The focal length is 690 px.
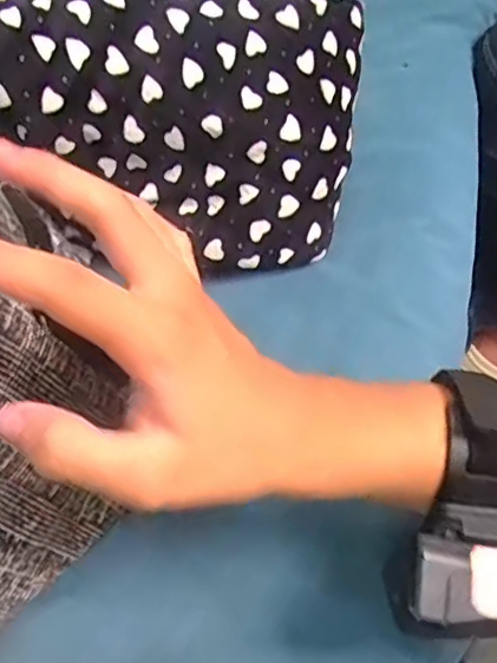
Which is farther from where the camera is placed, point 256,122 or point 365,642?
point 256,122

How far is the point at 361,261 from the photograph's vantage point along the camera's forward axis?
43.7cm

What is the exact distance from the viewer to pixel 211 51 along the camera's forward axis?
0.356 m

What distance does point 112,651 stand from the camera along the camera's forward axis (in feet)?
1.074

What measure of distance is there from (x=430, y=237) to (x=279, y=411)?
0.775ft

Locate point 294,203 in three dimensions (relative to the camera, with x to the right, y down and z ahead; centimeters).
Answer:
(2.7, -7.4, 39.6)

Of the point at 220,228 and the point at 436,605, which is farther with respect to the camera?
the point at 220,228

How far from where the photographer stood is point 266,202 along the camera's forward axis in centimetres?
39.2

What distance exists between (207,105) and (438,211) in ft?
0.584

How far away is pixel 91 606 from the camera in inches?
13.27

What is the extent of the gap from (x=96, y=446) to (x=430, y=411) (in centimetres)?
12.8

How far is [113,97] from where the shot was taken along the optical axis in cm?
35.9

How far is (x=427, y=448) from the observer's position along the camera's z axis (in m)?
0.260

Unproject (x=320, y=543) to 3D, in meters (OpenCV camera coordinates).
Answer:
(0.035, 0.101, 0.335)

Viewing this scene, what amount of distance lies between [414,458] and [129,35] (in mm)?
250

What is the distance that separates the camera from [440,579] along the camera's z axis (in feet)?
0.832

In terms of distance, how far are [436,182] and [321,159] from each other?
0.386 feet

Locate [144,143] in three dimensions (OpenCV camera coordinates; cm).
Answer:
(-5.7, -10.3, 37.7)

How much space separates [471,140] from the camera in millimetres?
511

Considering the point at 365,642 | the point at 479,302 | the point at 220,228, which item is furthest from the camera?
the point at 479,302

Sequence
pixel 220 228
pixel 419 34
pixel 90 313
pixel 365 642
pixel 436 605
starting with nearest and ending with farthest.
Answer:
pixel 90 313
pixel 436 605
pixel 365 642
pixel 220 228
pixel 419 34

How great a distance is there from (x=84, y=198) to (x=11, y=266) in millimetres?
37

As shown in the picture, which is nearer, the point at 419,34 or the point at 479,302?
the point at 419,34
